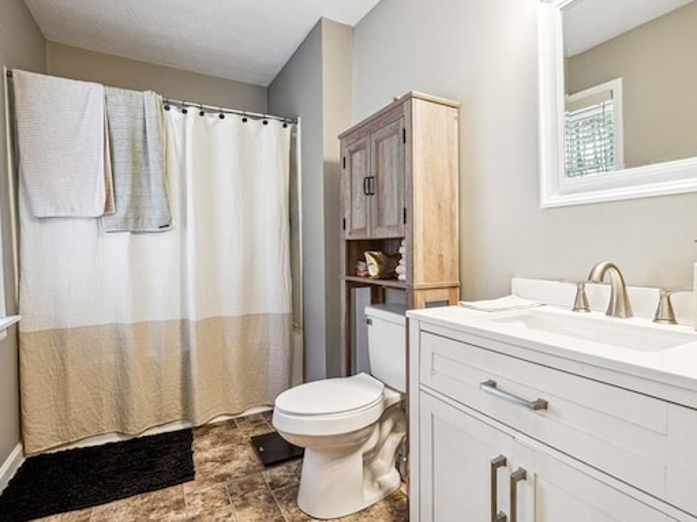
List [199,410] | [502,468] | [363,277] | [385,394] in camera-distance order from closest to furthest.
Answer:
[502,468], [385,394], [363,277], [199,410]

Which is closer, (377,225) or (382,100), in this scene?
(377,225)

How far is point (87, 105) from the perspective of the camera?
221 centimetres

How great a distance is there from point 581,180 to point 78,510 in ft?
7.56

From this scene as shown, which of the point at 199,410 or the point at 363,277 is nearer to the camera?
the point at 363,277

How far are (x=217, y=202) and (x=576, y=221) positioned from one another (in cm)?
203

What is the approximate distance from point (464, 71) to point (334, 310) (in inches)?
58.4

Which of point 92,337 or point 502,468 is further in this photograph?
point 92,337

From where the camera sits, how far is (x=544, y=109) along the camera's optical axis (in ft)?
4.33

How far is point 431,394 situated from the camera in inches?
46.7

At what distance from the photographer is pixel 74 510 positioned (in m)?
1.74

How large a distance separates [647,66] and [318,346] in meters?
2.11

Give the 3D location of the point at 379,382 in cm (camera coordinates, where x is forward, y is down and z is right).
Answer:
(185, 55, 15)

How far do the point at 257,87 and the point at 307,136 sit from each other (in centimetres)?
108

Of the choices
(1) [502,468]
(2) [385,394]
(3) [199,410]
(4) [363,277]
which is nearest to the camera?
(1) [502,468]

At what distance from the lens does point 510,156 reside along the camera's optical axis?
57.5 inches

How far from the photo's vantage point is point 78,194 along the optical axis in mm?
2194

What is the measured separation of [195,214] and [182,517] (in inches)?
61.4

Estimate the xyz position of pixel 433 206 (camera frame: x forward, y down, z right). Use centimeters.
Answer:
(161, -22, 35)

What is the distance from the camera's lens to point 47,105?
83.7 inches

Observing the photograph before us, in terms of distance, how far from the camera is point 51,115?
7.01 feet

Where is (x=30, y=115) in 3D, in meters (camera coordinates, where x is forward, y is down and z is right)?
(2.09, -0.74, -1.60)

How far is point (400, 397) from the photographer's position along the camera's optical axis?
1767mm
